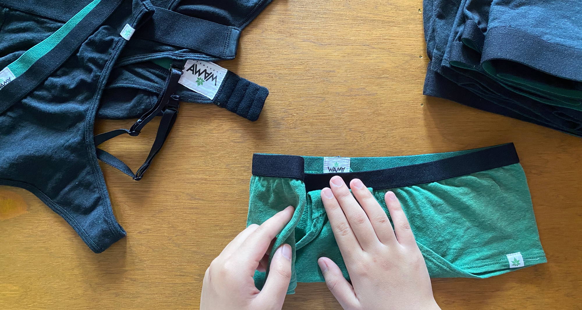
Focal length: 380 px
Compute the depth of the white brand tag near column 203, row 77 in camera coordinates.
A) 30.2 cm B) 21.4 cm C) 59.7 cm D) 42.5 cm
D
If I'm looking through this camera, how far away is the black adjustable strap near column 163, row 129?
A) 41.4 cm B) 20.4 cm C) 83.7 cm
A
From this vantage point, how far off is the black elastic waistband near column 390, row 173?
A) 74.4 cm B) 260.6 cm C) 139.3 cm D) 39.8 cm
D
